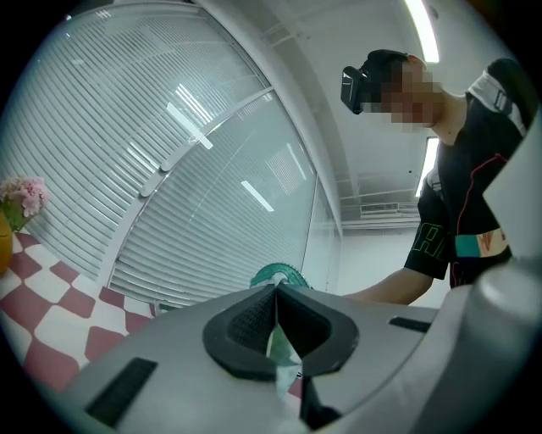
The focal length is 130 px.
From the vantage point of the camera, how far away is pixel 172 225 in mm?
351

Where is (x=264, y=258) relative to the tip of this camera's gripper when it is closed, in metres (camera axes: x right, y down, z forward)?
(-0.050, 0.169, 0.586)

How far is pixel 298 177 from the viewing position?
3.607 ft

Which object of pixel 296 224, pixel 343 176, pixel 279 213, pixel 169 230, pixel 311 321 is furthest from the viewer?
pixel 343 176

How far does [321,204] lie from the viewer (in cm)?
161.6

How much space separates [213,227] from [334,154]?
2502 millimetres

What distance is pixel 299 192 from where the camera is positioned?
3.578ft

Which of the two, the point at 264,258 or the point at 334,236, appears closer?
the point at 264,258

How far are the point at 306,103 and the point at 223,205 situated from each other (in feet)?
6.682

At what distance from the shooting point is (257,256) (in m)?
0.652

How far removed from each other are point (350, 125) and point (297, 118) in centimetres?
117.2

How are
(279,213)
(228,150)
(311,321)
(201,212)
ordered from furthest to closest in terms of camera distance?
(279,213)
(228,150)
(201,212)
(311,321)

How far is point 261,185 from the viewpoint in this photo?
2.320 feet

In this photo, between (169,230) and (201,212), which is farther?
(201,212)

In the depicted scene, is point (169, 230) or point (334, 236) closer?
point (169, 230)

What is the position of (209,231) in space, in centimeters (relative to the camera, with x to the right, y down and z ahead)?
(-23.9, 5.2, 45.8)

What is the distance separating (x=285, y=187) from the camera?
0.913 m

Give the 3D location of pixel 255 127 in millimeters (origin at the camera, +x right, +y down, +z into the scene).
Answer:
(-103, -557, 684)

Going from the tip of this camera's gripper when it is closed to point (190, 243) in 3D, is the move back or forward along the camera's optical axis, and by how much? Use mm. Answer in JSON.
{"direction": "forward", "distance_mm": 287}

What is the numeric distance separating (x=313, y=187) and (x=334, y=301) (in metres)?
1.454

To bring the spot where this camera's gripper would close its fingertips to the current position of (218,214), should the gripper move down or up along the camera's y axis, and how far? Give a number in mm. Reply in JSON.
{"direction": "up", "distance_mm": 71}

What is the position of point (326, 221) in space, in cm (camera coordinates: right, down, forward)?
(79.1, 4.8, 178.0)

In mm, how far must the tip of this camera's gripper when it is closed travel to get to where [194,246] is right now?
412

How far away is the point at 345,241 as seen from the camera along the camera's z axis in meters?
2.930

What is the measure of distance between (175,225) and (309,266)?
114.3 cm

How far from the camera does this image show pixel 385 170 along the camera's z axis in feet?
6.337

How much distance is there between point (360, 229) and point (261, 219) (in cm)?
311.8
